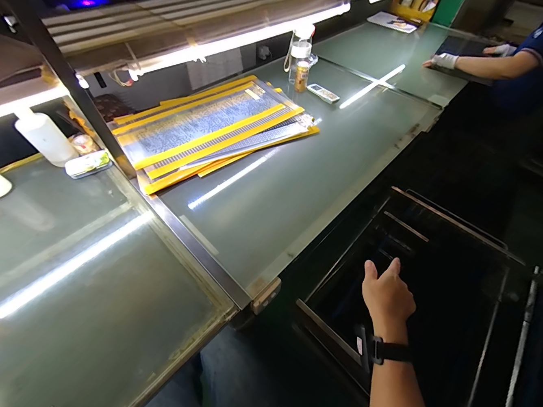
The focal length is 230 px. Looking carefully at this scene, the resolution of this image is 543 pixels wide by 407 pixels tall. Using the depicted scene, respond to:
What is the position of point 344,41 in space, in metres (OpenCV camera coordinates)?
(0.492, -1.090, 1.560)

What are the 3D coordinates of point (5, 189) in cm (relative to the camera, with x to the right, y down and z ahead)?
(-66.8, -3.4, 58.3)

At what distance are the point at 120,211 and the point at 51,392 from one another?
0.37 metres

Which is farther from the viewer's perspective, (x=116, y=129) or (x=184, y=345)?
(x=116, y=129)

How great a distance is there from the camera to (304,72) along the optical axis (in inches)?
36.92

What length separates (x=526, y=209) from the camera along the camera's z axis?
3.861 feet

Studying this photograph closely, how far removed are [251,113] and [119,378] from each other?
824 mm

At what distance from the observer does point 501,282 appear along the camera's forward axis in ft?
2.20

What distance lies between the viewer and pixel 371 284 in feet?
1.38

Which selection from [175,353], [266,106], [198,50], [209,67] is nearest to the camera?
[175,353]

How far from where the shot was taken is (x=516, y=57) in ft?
3.07

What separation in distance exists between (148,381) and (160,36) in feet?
2.33

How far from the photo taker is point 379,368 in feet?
1.14

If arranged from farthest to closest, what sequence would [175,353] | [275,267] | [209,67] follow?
[209,67], [275,267], [175,353]

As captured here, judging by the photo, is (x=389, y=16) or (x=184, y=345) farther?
(x=389, y=16)

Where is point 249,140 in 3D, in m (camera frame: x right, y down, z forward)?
(-0.074, -0.212, 0.779)

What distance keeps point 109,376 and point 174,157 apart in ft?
1.78

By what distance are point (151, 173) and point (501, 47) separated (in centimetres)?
182.9

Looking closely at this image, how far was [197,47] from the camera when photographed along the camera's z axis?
0.59 metres

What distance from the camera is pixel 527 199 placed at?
46.40 inches

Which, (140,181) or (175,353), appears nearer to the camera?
(175,353)

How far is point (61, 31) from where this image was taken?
50.0cm

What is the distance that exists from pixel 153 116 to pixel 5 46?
401mm
